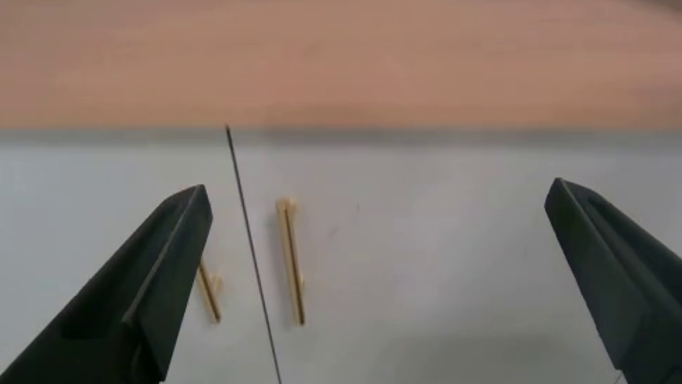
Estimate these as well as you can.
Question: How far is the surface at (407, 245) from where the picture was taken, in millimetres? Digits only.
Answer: 403

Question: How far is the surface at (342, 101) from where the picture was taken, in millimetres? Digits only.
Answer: 306

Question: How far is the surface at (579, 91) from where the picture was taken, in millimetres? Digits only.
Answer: 314

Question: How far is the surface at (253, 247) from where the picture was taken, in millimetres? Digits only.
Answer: 412

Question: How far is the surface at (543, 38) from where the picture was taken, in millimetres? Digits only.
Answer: 404

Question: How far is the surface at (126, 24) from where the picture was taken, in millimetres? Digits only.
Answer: 448

